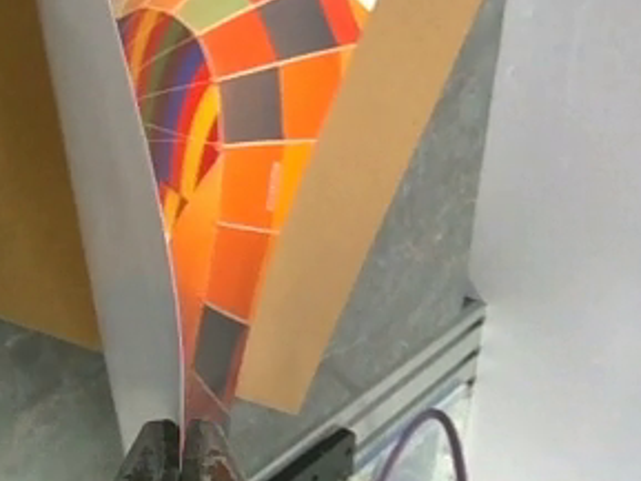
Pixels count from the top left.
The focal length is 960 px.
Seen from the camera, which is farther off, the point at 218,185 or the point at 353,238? The point at 353,238, I'd say.
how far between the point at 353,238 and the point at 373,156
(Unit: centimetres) I get 5.0 cm.
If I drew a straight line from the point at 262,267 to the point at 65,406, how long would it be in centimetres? About 14.0 cm, straight-line.
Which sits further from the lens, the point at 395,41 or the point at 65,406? My answer is the point at 395,41.
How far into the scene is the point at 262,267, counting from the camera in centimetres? It's 51.0 cm away.
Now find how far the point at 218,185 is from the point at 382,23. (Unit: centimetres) ~14.6 cm
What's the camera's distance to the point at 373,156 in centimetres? The camera is 57.3 cm from the point at 373,156.
